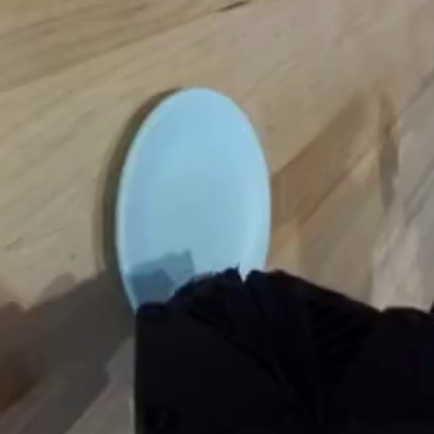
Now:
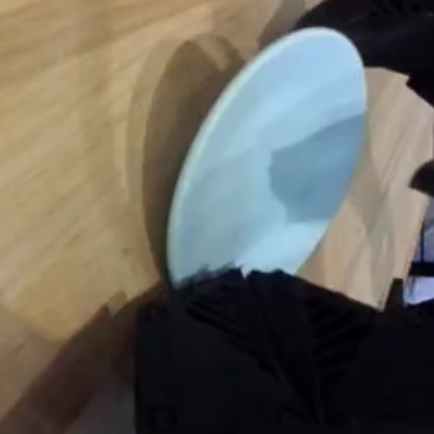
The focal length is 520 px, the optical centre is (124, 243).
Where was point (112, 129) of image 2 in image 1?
[56, 147]
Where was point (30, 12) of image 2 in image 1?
out of view
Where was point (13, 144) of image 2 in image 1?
out of view
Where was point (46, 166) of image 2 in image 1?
out of view
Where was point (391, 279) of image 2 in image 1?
out of view
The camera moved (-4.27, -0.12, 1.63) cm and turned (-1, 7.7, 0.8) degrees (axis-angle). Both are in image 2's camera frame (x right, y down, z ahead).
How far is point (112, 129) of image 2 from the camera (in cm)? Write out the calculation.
In image 1: (56, 147)
Lens distortion: small
With the camera's turn undone = (56, 147) rotated by (1, -7.7, -0.8) degrees = (-19, 136)
Shift in x = -19 - 112 = -131 px
Pixels from centre = -19 - 124 = -143 px
Depth = (focal length * move right - pixels from centre * move ahead) / shift = (520 * (-4.27) - (-143) * 1.63) / (-131) = (-2220.4 - (-233.09)) / (-131) = -1987.31 / (-131) = 15.2 cm
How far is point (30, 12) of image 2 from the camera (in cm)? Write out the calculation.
In image 1: out of view, so can't triangulate
Depth by eye ~ 12.4 cm
